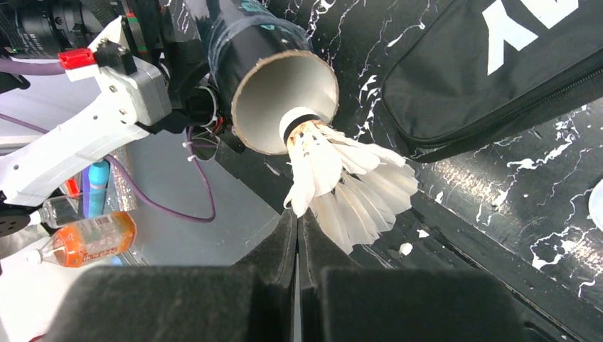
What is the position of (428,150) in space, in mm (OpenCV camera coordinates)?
(137, -25, 332)

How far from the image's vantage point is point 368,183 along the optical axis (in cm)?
15.0

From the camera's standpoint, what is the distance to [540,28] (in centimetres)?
25.7

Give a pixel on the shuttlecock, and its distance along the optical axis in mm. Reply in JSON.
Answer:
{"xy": [323, 164], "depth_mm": 137}

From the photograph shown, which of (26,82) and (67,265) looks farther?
(67,265)

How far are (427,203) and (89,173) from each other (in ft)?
2.61

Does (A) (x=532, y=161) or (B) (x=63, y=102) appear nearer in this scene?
(A) (x=532, y=161)

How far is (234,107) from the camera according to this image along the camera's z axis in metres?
0.16

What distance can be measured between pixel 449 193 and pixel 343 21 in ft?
0.76

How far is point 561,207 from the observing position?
272mm

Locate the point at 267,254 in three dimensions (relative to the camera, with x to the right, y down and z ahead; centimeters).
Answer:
(-1.0, 2.3, 8.8)

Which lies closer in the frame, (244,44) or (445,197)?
(244,44)

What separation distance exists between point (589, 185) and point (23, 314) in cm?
249.7

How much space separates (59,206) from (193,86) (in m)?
0.76

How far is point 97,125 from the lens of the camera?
395mm

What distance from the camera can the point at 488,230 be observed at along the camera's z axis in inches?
12.18

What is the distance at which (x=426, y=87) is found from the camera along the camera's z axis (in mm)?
309

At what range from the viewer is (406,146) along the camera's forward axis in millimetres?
331
